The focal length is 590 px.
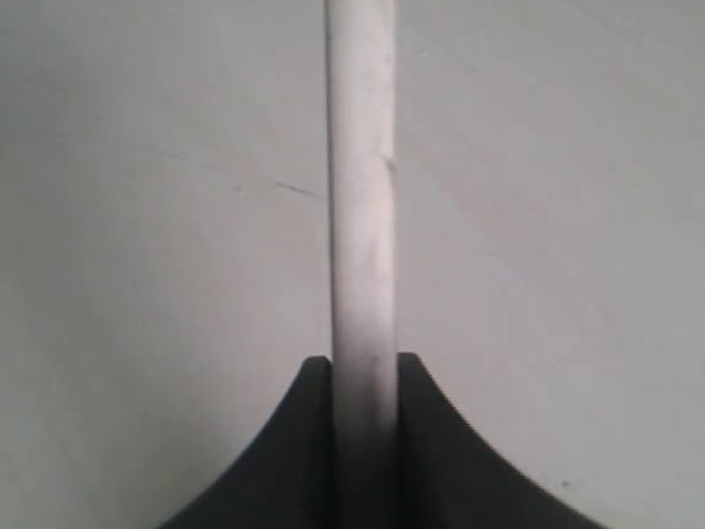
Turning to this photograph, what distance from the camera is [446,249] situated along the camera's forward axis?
0.303 m

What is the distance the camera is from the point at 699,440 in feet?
0.846

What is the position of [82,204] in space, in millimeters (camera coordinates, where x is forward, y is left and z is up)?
(310, 140, 31)

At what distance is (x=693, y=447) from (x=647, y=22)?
0.965 ft

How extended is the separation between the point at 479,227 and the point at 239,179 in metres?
0.132

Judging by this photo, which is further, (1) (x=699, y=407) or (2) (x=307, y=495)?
(1) (x=699, y=407)

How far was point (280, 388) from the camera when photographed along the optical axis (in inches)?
10.38

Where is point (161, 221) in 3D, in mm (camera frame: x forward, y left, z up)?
(307, 99, 22)

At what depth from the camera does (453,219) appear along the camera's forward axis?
1.028 ft

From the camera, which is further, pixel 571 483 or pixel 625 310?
pixel 625 310

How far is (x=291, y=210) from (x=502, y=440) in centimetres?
15.1

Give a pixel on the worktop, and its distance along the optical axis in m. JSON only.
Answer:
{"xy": [138, 210], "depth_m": 0.310}

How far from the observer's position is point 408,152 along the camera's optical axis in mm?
337

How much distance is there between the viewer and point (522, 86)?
37.0 cm

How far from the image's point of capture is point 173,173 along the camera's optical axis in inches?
12.71

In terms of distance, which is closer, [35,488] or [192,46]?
[35,488]

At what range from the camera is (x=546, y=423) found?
0.850ft

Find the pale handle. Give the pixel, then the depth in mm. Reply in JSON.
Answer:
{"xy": [362, 186], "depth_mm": 84}

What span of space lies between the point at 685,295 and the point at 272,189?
0.705ft
